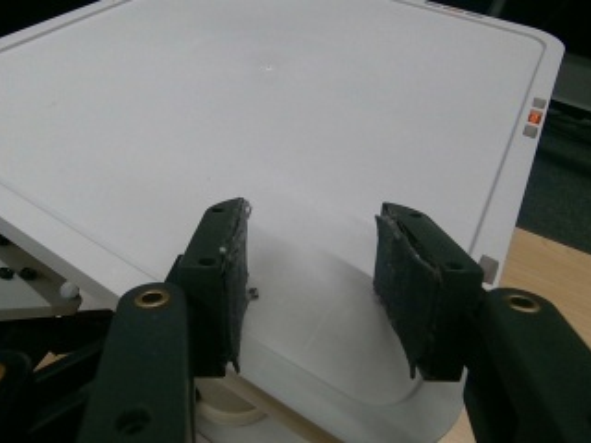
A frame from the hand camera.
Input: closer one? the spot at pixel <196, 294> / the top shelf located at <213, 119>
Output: the spot at pixel <196, 294>
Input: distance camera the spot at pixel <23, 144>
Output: approx. 14.3 centimeters
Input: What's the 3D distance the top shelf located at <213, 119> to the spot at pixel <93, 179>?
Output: approx. 5.3 centimeters
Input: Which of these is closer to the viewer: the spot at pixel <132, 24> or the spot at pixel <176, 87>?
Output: the spot at pixel <176, 87>
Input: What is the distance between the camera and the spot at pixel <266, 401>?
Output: approx. 9.0 centimeters
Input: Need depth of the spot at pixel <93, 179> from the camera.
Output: approx. 13.4 centimeters
